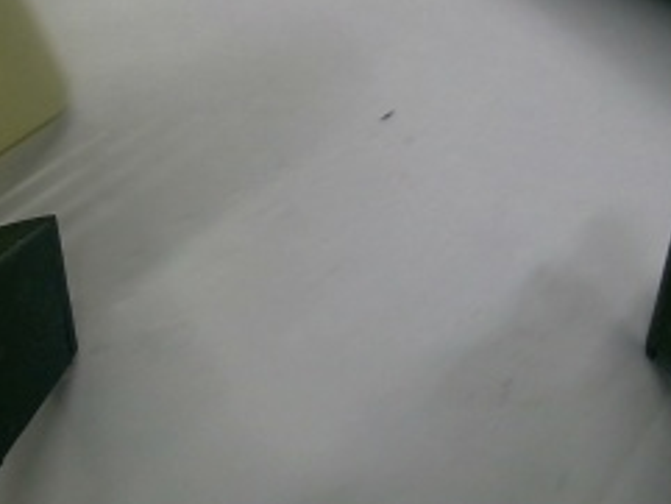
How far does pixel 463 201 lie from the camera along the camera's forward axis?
109 millimetres

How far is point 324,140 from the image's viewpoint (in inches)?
4.49

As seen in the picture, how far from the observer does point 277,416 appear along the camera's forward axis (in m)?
0.09

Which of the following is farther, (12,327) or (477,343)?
(477,343)

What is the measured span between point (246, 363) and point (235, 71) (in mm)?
59

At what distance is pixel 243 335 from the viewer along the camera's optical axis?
0.10 m

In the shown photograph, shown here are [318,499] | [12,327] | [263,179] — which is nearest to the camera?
[12,327]

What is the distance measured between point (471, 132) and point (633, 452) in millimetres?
61

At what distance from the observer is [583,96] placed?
120mm

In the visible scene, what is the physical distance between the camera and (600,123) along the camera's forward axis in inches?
4.61

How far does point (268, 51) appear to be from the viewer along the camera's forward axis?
12.2 centimetres

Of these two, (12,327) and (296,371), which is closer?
(12,327)

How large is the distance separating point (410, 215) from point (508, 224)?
1.7 centimetres

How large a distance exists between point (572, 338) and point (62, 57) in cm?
11.0

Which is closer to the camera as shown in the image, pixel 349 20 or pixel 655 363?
pixel 655 363

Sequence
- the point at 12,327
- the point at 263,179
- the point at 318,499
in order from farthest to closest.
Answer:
1. the point at 263,179
2. the point at 318,499
3. the point at 12,327

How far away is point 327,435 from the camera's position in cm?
9.3

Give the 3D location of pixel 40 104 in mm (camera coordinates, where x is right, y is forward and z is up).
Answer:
(-53, 107, 27)

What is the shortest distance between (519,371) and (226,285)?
50mm

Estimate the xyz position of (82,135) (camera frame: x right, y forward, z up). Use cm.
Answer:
(-4.8, 11.4, 2.2)

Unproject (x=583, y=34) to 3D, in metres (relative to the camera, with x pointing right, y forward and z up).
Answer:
(0.051, 0.126, 0.045)

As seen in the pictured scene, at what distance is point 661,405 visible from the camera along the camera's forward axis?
9.6 centimetres

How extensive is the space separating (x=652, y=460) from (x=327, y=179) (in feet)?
0.23
